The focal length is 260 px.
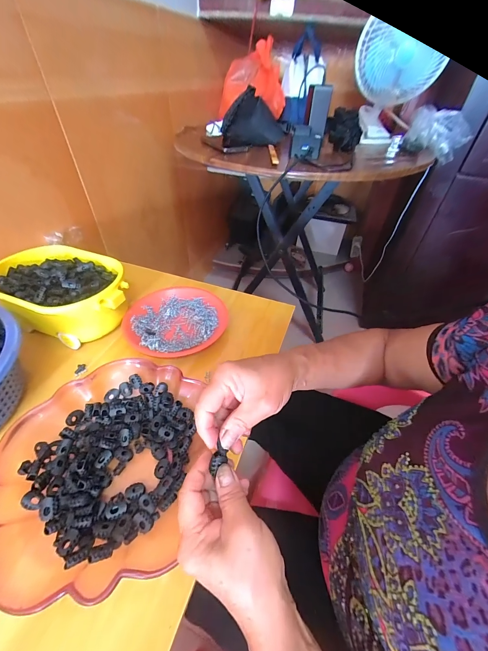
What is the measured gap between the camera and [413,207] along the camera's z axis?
0.826 m

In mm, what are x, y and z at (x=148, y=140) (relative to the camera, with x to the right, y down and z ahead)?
(-409, -791, 1126)

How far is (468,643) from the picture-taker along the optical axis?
5.88 inches

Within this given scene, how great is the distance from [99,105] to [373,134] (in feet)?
3.146

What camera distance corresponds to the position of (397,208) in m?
1.328

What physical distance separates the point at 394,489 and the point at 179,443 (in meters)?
0.248

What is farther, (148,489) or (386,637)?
(148,489)

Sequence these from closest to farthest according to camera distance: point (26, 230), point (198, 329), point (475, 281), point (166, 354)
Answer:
point (166, 354) < point (198, 329) < point (26, 230) < point (475, 281)

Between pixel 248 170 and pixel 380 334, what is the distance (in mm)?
454

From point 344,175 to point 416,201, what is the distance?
1.361 ft

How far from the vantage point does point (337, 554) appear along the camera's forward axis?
0.306 metres

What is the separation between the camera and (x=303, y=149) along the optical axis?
61.0cm

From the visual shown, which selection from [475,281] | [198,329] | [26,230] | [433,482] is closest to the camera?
[433,482]

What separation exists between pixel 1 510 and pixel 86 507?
88 mm

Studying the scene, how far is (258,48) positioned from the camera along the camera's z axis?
79.6cm

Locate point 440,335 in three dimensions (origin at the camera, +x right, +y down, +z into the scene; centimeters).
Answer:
(20.8, 1.1, 28.0)

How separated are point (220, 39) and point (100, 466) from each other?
147.5 centimetres

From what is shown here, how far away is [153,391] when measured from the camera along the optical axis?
38.7 cm

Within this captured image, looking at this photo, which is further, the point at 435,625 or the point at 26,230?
the point at 26,230

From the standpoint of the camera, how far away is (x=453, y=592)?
165mm

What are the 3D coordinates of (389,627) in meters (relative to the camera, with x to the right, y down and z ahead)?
(0.100, 0.209, 0.182)

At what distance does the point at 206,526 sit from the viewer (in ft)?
0.668

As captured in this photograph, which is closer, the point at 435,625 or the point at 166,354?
the point at 435,625
